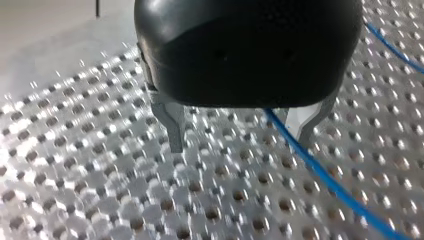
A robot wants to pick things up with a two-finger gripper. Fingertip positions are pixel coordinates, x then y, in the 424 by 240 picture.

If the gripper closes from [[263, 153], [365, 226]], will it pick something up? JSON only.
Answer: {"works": false, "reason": "slips"}

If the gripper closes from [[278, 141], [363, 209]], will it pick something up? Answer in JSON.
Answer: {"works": true}

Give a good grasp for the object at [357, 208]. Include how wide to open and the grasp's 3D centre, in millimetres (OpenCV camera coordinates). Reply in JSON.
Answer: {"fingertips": [[268, 144], [375, 204]], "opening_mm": 72, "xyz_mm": [65, 27, 191]}

